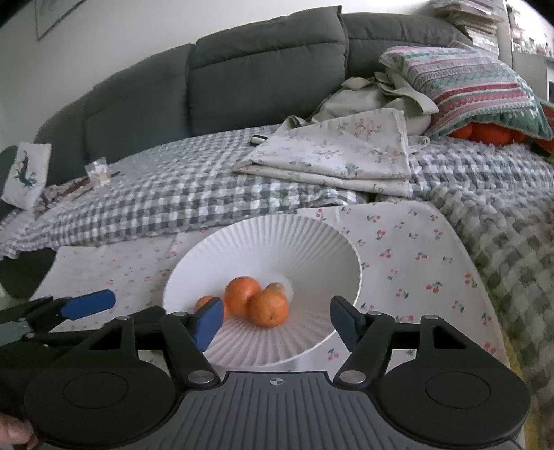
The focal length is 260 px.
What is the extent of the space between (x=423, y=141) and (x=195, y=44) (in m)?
0.999

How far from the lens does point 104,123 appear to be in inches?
34.83

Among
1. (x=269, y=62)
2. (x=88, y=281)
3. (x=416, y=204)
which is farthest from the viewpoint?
(x=269, y=62)

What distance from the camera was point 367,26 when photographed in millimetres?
649

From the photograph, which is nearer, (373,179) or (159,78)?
(373,179)

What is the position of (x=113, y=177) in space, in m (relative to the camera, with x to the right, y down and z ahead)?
(-0.520, -0.195, 0.683)

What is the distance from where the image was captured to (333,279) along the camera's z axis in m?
0.263

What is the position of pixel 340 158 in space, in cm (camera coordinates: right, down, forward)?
(11.3, -14.7, 44.6)

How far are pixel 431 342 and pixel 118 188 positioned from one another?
0.649 meters

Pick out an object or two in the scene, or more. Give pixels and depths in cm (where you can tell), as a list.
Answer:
- checked blanket (172, 197): 45.3 cm
- small brownish fruit (275, 286)
- white ribbed bowl (277, 238): 33.4 cm
- dark grey sofa (262, 69): 73.2 cm
- folded floral cloth (332, 155): 45.3 cm
- striped pillow (477, 86)

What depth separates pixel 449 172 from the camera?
0.370 meters

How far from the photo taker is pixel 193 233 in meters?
0.421

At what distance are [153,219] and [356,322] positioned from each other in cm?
44.2

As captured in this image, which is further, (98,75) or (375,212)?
(98,75)

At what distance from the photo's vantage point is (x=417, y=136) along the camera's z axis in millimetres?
432

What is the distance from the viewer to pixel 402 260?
10.88 inches

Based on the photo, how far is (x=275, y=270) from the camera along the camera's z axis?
31.7 centimetres

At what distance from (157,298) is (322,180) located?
0.306 m
